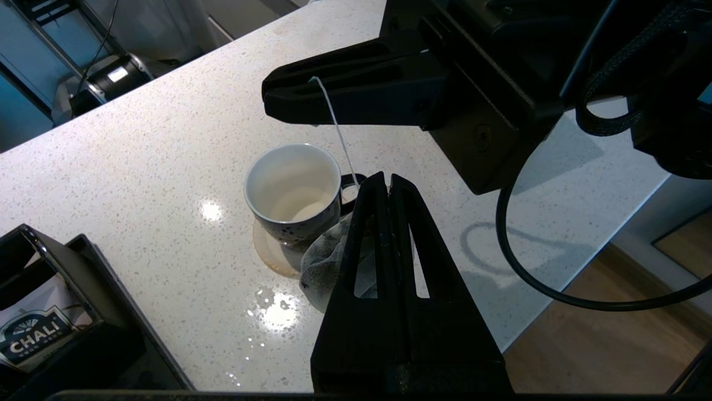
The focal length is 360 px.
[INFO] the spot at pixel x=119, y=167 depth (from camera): 48 cm
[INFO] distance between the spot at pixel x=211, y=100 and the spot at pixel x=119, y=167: 16 cm
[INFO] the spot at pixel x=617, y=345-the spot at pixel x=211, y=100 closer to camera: the spot at pixel x=211, y=100
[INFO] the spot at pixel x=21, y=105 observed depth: 138 cm
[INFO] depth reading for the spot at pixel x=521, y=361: 103 cm
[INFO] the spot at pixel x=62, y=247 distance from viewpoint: 36 cm
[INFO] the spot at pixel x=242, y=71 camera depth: 56 cm
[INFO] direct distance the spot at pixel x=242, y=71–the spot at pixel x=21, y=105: 139 cm
